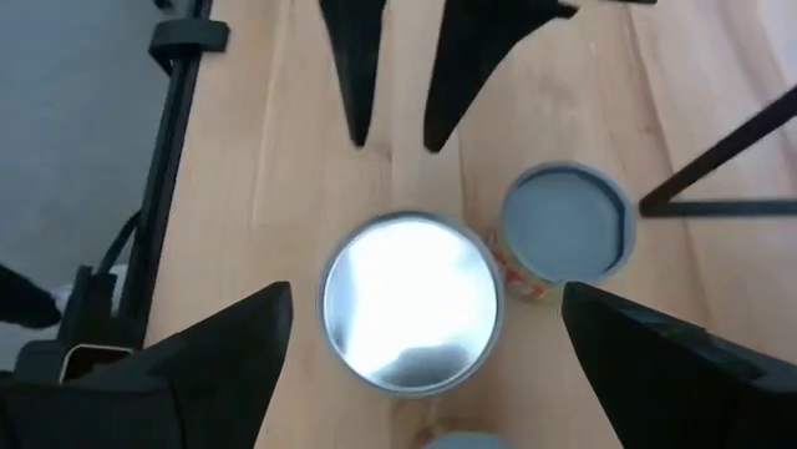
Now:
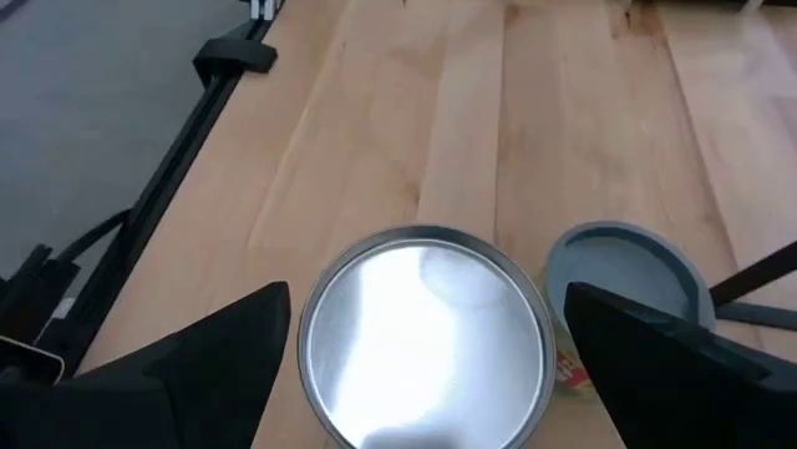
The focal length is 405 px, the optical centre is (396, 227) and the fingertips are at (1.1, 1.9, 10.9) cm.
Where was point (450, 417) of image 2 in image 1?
[436, 343]
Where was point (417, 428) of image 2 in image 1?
[415, 358]
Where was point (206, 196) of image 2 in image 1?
[202, 187]
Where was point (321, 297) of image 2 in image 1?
[328, 276]
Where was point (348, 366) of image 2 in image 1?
[354, 324]
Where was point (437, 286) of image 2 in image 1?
[415, 257]
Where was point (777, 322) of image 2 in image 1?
[703, 212]
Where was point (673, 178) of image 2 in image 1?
[617, 95]
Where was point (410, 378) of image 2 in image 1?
[405, 326]
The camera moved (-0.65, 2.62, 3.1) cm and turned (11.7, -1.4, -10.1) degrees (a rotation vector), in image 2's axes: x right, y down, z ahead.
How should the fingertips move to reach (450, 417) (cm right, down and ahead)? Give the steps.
In image 1: (436, 343)
Lens distortion: small
Without the rotation = (436, 343) rotated by (-11.7, 1.4, 10.1) degrees = (419, 446)
Parallax in x = 419 - 450 = -31 px
Pixels from centre = 419 - 396 = 23 px
Depth = (focal length × move right - pixels from centre × move ahead) / parallax = (405 × (-0.65) - 23 × 3.1) / (-31) = (-263.25 - 71.3) / (-31) = -334.55 / (-31) = 10.8 cm
Right of the camera = (x - centre x) × depth / focal length = (450 - 396) × 10.8 / 405 = 1.4 cm
Down from the camera = (y - centre y) × depth / focal length = (417 - 227) × 10.8 / 405 = 5.1 cm
Offset = (right, down, depth) - fingertips = (1.4, 5.1, 10.8) - (1.1, 1.9, 10.9) = (0.3, 3.2, -0.1) cm
Between the fingers? no
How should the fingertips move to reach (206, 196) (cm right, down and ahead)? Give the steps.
In image 1: (202, 187)
Lens distortion: small
Without the rotation = (202, 187) rotated by (-11.7, 1.4, 10.1) degrees = (218, 238)
Parallax in y = 238 - 196 = 42 px
Pixels from centre = 238 - 227 = 11 px
Depth = (focal length × move down - pixels from centre × move ahead) / parallax = (405 × 2.62 - 11 × 3.1) / 42 = (1061.1 - 34.1) / 42 = 1027 / 42 = 24.5 cm
Right of the camera = (x - centre x) × depth / focal length = (206 - 396) × 24.5 / 405 = -11.5 cm
Down from the camera = (y - centre y) × depth / focal length = (196 - 227) × 24.5 / 405 = -1.9 cm
Offset = (right, down, depth) - fingertips = (-11.5, -1.9, 24.5) - (1.1, 1.9, 10.9) = (-12.6, -3.8, 13.6) cm
Between the fingers? no
